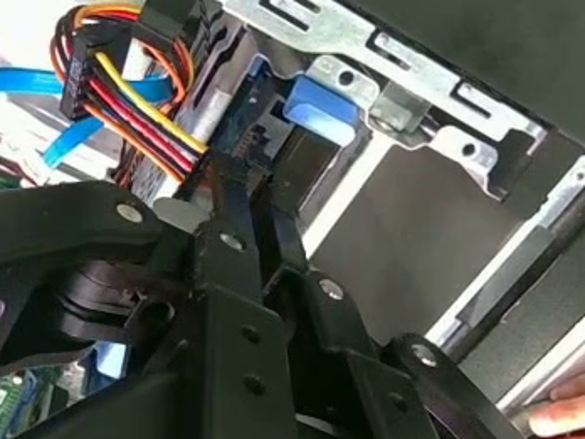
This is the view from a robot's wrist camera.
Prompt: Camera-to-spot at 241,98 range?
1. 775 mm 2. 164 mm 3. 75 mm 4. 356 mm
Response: 2.

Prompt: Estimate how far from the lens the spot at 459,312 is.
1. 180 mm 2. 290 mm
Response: 1.

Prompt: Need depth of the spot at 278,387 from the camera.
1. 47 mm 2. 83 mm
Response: 2.

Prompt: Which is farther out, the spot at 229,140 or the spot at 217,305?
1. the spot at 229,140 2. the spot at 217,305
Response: 1.

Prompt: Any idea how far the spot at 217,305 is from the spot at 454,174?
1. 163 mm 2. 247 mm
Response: 1.

